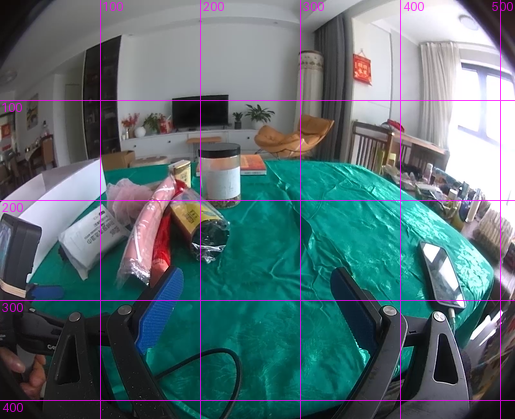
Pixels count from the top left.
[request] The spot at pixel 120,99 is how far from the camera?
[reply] roughly 7.1 ft
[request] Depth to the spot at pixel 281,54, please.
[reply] roughly 7.4 ft
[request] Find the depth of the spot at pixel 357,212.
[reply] roughly 1.2 ft
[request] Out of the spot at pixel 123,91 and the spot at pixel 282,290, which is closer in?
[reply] the spot at pixel 282,290
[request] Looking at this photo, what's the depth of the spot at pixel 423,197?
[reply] roughly 1.7 ft
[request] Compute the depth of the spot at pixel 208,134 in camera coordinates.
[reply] roughly 8.6 ft
